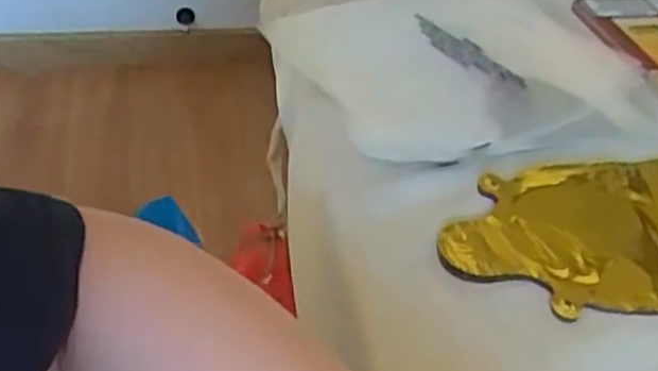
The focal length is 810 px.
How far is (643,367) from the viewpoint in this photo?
389 millimetres

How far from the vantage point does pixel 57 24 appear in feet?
6.630

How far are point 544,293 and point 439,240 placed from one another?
0.060 metres

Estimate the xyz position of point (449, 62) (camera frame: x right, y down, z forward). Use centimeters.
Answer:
(9.0, -9.3, 60.1)

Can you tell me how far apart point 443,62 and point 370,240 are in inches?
8.16

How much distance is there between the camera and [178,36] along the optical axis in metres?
1.921

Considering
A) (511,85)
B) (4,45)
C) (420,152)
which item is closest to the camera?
(420,152)

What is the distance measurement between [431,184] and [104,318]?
23.4 cm

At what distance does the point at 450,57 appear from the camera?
24.01 inches

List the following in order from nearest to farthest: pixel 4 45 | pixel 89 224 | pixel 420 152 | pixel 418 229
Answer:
pixel 89 224 < pixel 418 229 < pixel 420 152 < pixel 4 45

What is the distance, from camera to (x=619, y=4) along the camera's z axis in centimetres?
70.6

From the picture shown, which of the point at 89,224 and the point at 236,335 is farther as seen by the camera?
the point at 89,224

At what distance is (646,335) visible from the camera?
407 millimetres

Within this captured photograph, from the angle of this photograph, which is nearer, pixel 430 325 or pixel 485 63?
pixel 430 325

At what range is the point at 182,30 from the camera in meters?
1.922

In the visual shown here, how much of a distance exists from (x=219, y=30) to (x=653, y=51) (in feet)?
4.536

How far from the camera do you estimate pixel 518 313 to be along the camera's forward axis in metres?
0.412

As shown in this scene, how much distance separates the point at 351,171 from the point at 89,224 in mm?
185

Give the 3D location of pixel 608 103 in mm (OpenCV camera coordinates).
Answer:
(193, -57, 562)

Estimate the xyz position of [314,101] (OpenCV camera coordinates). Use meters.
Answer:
(-0.010, -0.058, 0.554)

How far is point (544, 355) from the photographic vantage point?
38.8 centimetres

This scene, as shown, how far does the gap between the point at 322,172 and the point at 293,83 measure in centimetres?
11.4

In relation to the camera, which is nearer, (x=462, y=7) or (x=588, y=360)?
(x=588, y=360)
